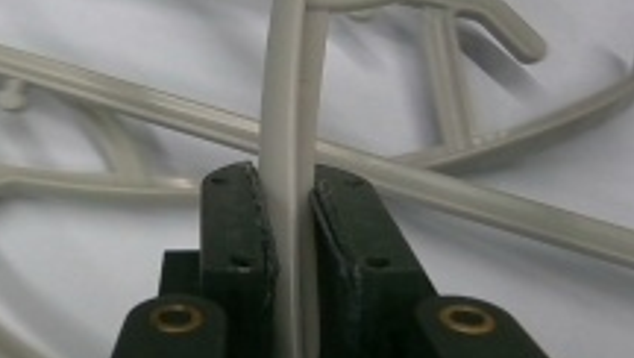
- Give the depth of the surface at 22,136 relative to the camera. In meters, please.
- About 0.208 meters from the camera.
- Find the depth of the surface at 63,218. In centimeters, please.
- It's 19.8 centimeters away.
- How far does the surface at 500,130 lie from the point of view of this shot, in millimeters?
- I'd estimate 216 millimeters.
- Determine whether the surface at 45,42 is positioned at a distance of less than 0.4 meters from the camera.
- yes
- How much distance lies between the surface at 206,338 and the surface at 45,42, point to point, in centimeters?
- Around 19.0 centimeters.
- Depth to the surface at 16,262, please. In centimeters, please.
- It's about 19.2 centimeters away.
